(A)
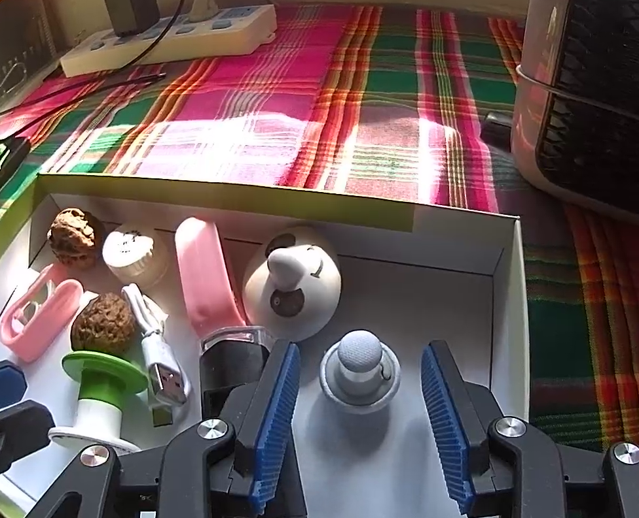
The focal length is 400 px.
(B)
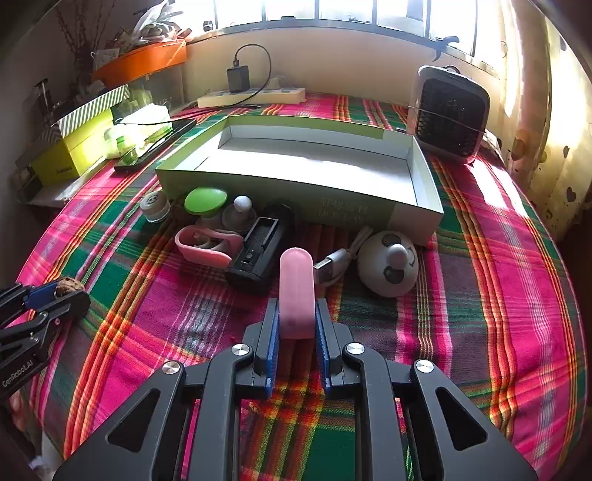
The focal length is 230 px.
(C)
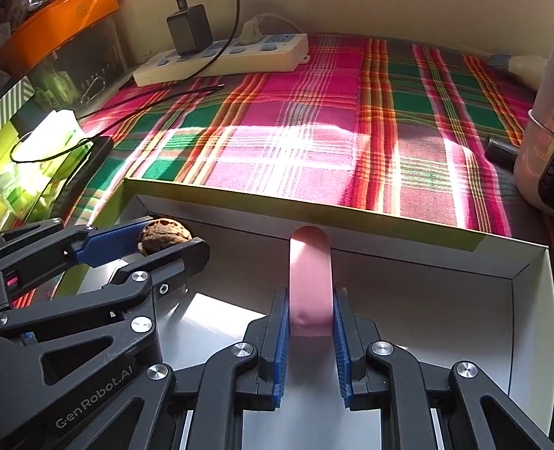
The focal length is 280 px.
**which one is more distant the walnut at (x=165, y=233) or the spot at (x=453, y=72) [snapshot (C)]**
the spot at (x=453, y=72)

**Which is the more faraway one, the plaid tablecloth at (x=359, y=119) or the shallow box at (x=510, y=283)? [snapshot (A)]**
the plaid tablecloth

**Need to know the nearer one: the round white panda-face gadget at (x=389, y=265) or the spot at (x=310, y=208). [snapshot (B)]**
the round white panda-face gadget at (x=389, y=265)

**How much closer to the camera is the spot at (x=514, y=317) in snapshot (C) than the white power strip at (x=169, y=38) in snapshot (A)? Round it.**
22 centimeters

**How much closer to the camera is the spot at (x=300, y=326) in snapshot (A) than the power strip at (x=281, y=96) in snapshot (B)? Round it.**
27 centimeters

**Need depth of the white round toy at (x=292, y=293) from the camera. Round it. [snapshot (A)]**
~14 centimeters

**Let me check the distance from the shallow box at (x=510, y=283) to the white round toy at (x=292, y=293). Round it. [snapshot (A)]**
~7 centimeters

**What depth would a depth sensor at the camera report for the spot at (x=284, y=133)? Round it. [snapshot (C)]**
~21 centimeters

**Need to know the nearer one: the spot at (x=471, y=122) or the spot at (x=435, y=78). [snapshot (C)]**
the spot at (x=471, y=122)

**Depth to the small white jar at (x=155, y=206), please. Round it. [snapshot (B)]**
~17 centimeters

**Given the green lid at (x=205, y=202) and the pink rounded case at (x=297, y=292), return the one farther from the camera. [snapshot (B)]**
the green lid

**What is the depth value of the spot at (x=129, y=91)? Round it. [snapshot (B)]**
~33 centimeters

